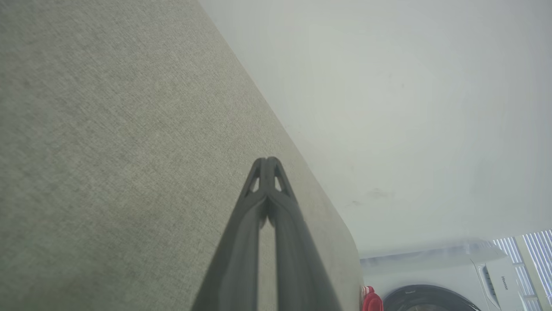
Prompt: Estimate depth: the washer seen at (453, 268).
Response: Measured from the camera, the washer seen at (453, 268) is 95.2 centimeters away.

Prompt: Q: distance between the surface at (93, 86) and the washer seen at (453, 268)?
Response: The surface at (93, 86) and the washer seen at (453, 268) sit about 139.7 centimeters from each other.

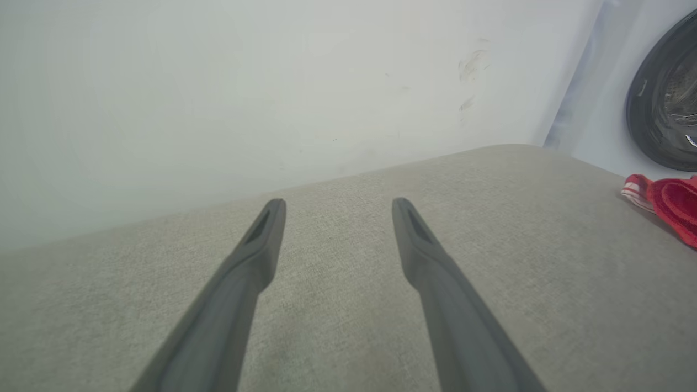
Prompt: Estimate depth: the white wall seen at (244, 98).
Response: Measured from the camera, the white wall seen at (244, 98) is 41.0 centimeters away.

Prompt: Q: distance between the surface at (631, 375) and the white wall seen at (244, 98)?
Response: The surface at (631, 375) and the white wall seen at (244, 98) sit about 48.8 centimeters from each other.

